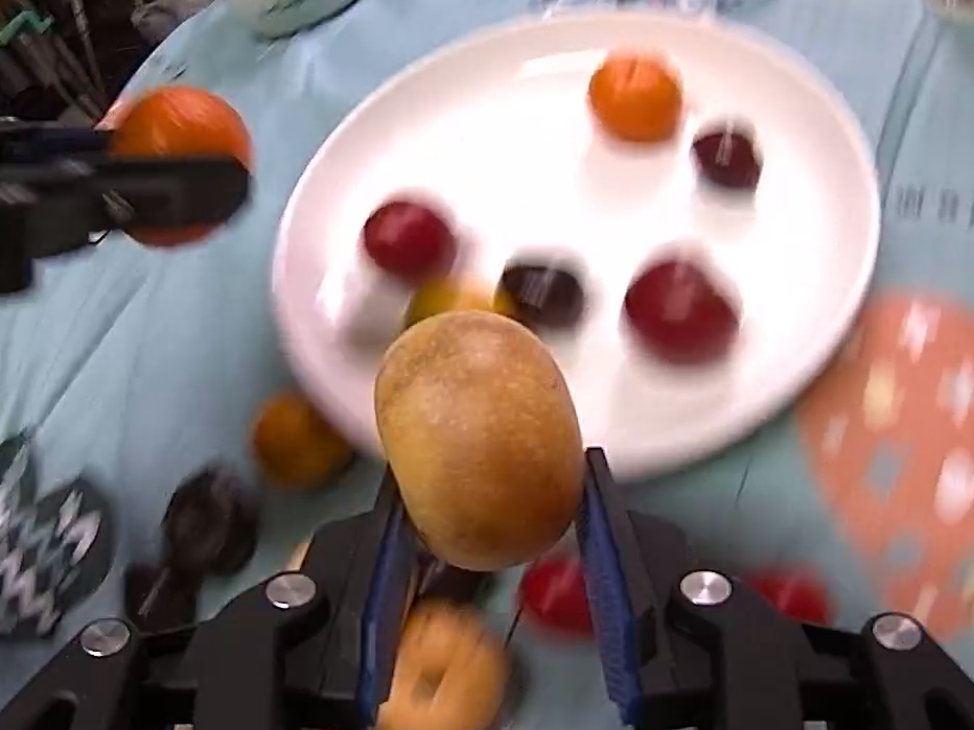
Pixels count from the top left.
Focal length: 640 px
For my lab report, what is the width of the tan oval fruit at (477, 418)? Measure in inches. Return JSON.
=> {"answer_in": 1.2}
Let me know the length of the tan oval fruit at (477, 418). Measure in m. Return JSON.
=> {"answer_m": 0.044}
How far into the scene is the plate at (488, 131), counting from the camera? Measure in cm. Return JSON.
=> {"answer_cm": 32.5}
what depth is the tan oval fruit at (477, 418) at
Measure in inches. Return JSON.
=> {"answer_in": 3.7}
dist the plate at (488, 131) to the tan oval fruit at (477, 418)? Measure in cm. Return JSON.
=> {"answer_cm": 25.4}
